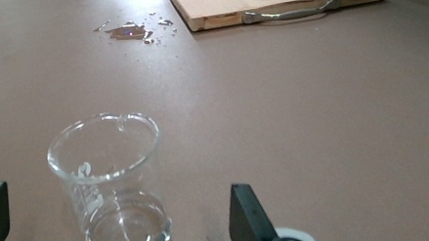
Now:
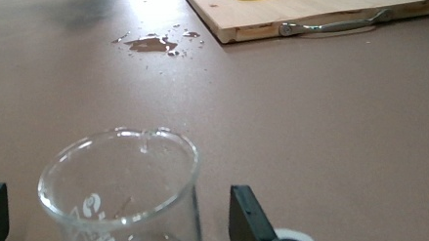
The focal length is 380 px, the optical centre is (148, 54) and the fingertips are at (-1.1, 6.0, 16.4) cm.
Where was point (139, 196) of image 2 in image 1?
[118, 163]
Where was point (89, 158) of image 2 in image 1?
[82, 137]
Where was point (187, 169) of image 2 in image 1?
[151, 141]
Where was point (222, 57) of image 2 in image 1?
[192, 44]
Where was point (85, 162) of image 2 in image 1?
[79, 139]
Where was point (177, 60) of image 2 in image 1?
[152, 47]
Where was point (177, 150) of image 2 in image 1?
[145, 128]
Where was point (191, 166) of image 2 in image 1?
[153, 139]
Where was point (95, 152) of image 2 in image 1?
[86, 132]
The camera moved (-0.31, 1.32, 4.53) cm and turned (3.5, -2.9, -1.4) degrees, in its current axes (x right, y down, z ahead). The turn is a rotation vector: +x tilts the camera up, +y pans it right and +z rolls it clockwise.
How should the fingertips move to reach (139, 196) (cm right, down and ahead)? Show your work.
In image 1: (118, 163)
Lens distortion: small
Corrected for the turn = (118, 163) rotated by (-3.5, 2.9, 1.4) degrees = (134, 188)
Shift in y = 188 - 196 = -8 px, too small to triangulate
Estimated depth ≈ 17.9 cm
Right of the camera = (x - centre x) × depth / focal length = (139 - 148) × 17.9 / 380 = -0.4 cm
Down from the camera = (y - centre y) × depth / focal length = (196 - 54) × 17.9 / 380 = 6.7 cm
Offset = (right, down, depth) - fingertips = (-0.4, 6.7, 17.9) - (-1.1, 6.0, 16.4) = (0.7, 0.7, 1.5) cm
Between the fingers? maybe
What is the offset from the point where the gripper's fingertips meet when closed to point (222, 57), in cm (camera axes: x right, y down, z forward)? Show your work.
In image 1: (192, 44)
Lens distortion: small
Corrected for the turn = (192, 44) rotated by (-3.5, 2.9, 1.4) degrees = (212, 69)
Shift in y = 69 - 57 = 12 px
Pixels from centre = 69 - 54 = 15 px
Depth = (focal length × move down - pixels from centre × move ahead) / shift = (380 × 1.32 - 15 × 4.53) / 12 = (501.6 - 67.95) / 12 = 433.65 / 12 = 36.1 cm
Right of the camera = (x - centre x) × depth / focal length = (222 - 148) × 36.1 / 380 = 7.0 cm
Down from the camera = (y - centre y) × depth / focal length = (57 - 54) × 36.1 / 380 = 0.3 cm
Offset = (right, down, depth) - fingertips = (7.0, 0.3, 36.1) - (-1.1, 6.0, 16.4) = (8.1, -5.7, 19.7) cm
Between the fingers? no
